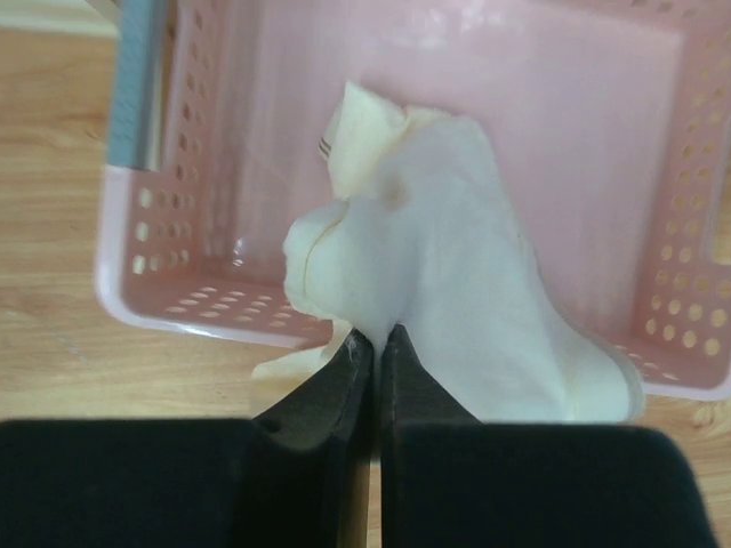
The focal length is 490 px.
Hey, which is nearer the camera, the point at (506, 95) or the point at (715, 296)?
point at (715, 296)

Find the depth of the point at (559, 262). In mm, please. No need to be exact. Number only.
292

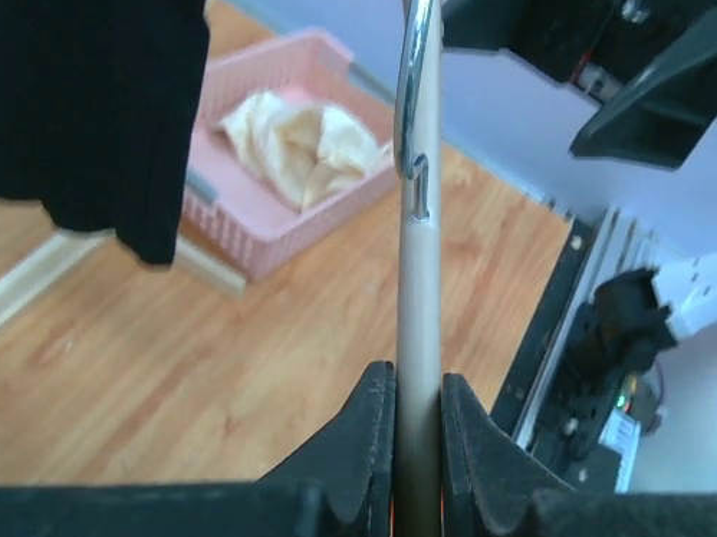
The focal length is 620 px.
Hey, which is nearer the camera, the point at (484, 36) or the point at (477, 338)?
point at (484, 36)

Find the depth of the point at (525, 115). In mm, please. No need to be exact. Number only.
883

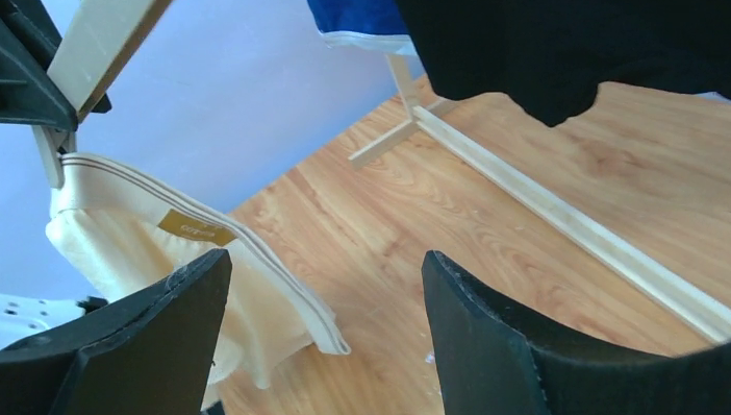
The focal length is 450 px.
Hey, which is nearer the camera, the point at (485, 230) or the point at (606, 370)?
point at (606, 370)

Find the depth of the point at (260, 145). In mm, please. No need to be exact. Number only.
825

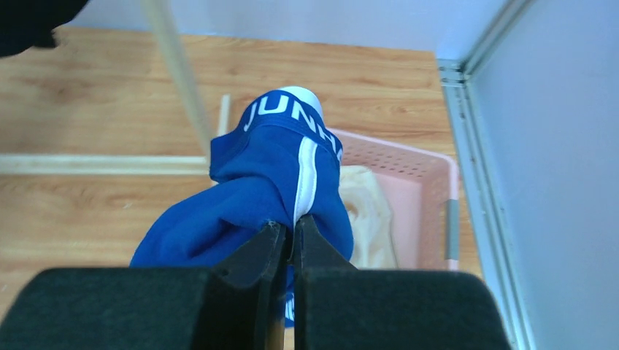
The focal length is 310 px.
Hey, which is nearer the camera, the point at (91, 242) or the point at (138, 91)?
point at (91, 242)

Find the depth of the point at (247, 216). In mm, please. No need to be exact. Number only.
121

